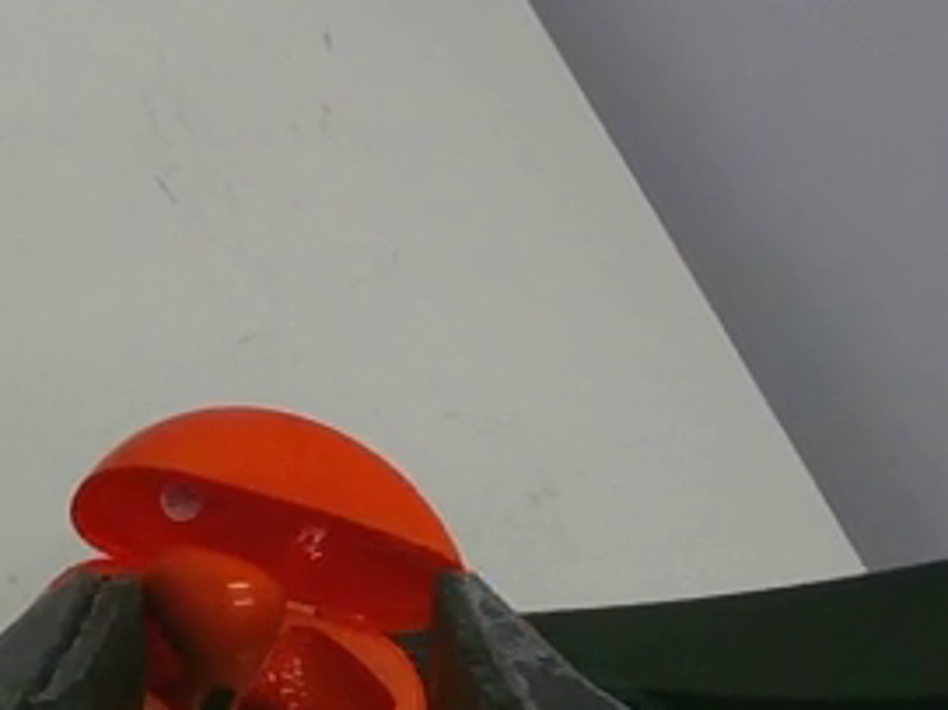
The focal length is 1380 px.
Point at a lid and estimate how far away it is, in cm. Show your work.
Position in the image: (271, 487)
Edges: (102, 458), (457, 553)
Span in the image = sqrt((457 - 102)**2 + (553 - 458)**2) = 367 px
Physical span ~ 4.2 cm
Distance = focal length * physical span / span in the image = 1380 * 4.2 / 367 = 15.8 cm
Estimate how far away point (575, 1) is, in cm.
77.1
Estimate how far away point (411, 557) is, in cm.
15.9
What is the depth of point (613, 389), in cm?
60.7
